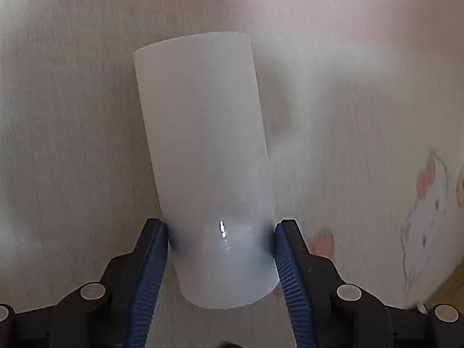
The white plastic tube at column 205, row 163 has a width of 1.6in.
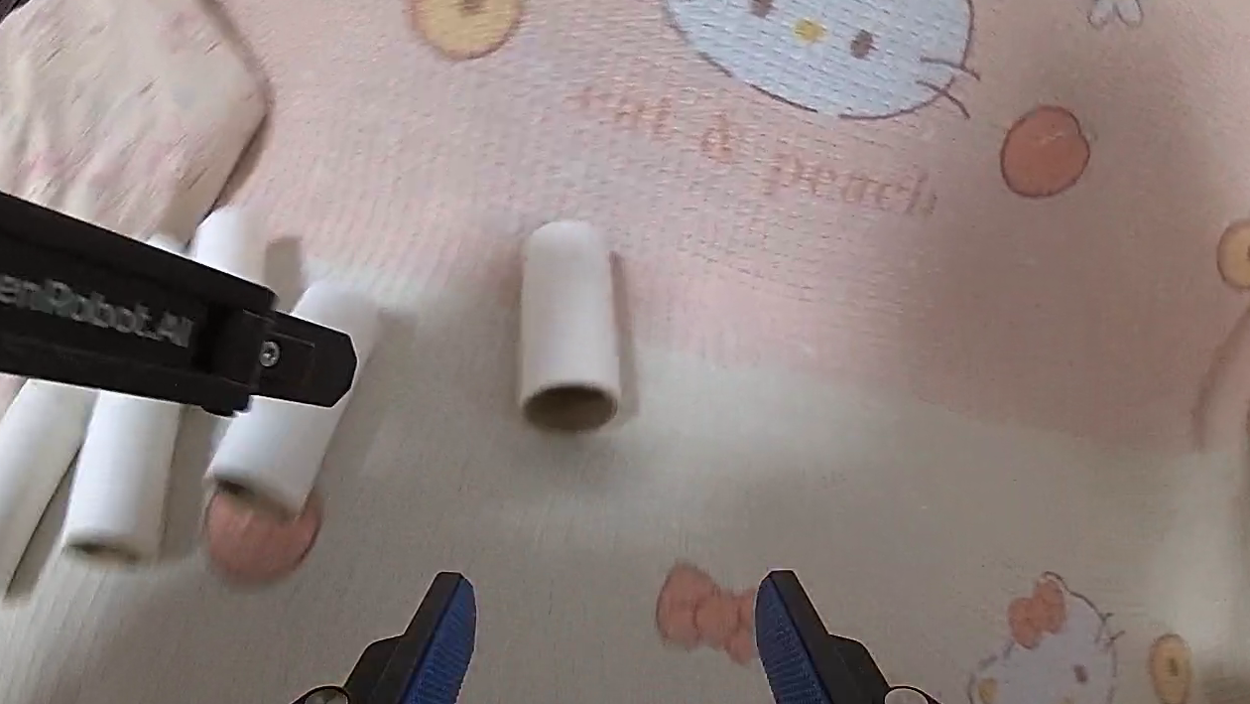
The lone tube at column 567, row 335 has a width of 2.0in.
